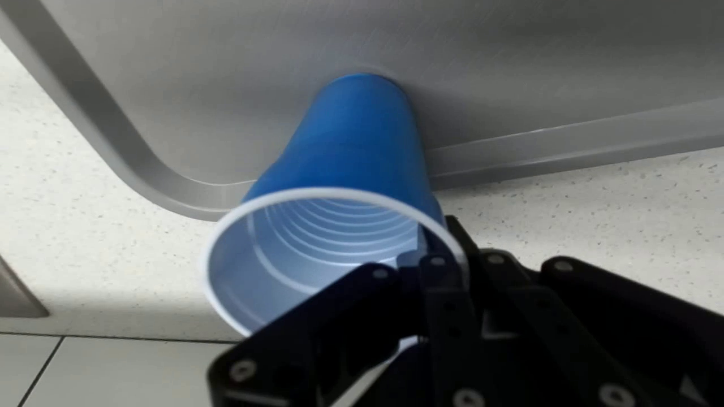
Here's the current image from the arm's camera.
Operator: Compute the depth of the spot at x=262, y=63 in camera coordinates. [cm]
Robot: 21.2cm
Operator: How far does the camera sit from the spot at x=61, y=55, in cm?
Robot: 20.7cm
Operator: The spot at x=533, y=172 is how far from the spot at x=606, y=389, in cm?
Robot: 18.0cm
Operator: The spot at x=532, y=222 and the spot at x=533, y=172: which one is nearer to the camera?
Robot: the spot at x=533, y=172
Operator: Any idea how far the spot at x=61, y=55 is from the spot at x=178, y=185, in cm?
Robot: 9.2cm
Operator: Hey, which is nearer the camera, the spot at x=606, y=389 or the spot at x=178, y=185?
Robot: the spot at x=606, y=389
